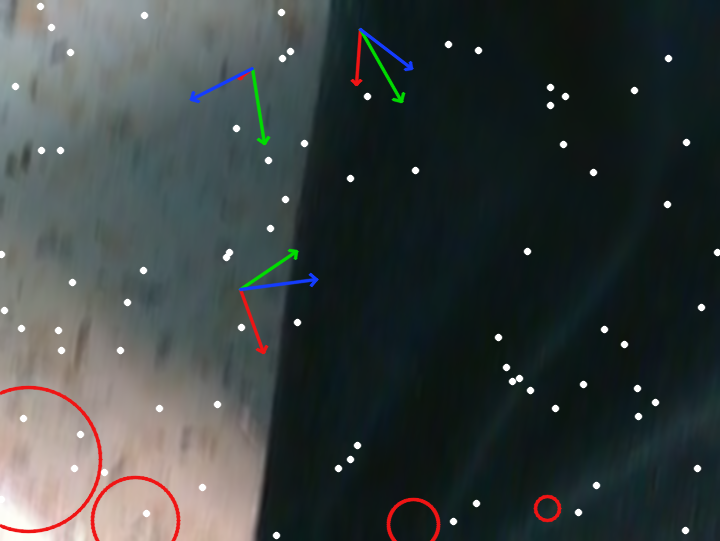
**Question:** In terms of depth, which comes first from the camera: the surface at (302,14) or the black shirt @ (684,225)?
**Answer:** surface at (302,14)

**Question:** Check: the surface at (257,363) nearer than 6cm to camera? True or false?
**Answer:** False

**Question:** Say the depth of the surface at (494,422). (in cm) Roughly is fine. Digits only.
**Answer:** 13

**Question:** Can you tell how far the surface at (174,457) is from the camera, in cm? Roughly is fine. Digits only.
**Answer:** 13

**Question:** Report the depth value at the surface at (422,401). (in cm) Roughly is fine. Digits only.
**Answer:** 12

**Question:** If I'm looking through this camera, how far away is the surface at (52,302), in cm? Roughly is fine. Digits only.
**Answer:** 11

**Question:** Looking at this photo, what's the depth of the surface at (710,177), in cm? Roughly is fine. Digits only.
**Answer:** 13

